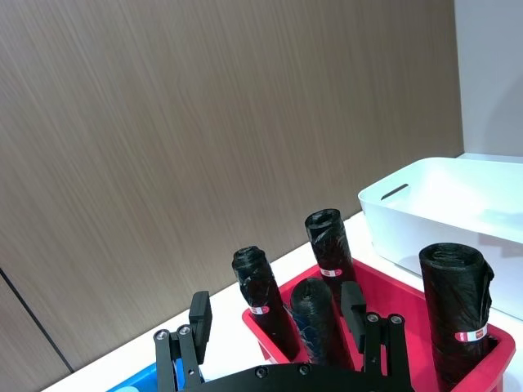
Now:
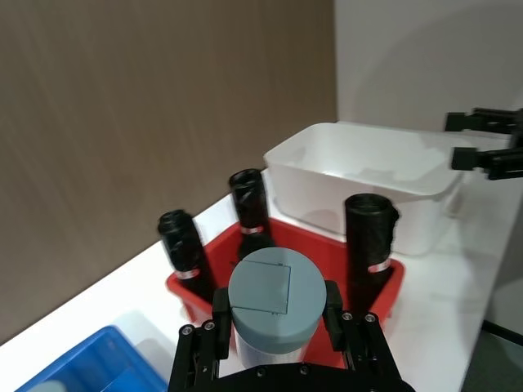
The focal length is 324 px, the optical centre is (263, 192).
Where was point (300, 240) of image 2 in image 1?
[386, 289]
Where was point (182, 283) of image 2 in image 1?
[255, 319]
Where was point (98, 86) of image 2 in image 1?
[204, 133]
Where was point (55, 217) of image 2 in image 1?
[165, 244]
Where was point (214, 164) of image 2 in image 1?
[311, 201]
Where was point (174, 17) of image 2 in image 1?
[272, 67]
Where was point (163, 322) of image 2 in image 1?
[241, 354]
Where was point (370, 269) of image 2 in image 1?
[456, 336]
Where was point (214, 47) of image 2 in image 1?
[311, 89]
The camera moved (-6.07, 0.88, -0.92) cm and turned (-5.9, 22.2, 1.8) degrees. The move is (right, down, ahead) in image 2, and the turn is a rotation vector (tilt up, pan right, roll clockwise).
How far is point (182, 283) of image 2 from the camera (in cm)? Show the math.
In image 1: (255, 319)
Lens distortion: small
With the camera's turn undone = (255, 319) rotated by (5.9, -22.2, -1.8) degrees = (128, 293)
Parallax in x = 128 − 182 = -54 px
Pixels from centre = 128 − 263 = -135 px
Depth = (focal length × move right − pixels from centre × move ahead) ÷ parallax = (324 × (-6.07) − (-135) × (-0.92)) ÷ (-54) = (-1966.68 − 124.2) ÷ (-54) = -2090.88 ÷ (-54) = 38.7 cm
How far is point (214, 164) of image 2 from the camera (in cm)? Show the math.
In image 1: (311, 201)
Lens distortion: small
With the camera's turn undone = (311, 201) rotated by (5.9, -22.2, -1.8) degrees = (183, 168)
Parallax in x = 183 − 214 = -31 px
Pixels from centre = 183 − 263 = -80 px
Depth = (focal length × move right − pixels from centre × move ahead) ÷ parallax = (324 × (-6.07) − (-80) × (-0.92)) ÷ (-31) = (-1966.68 − 73.6) ÷ (-31) = -2040.28 ÷ (-31) = 65.8 cm
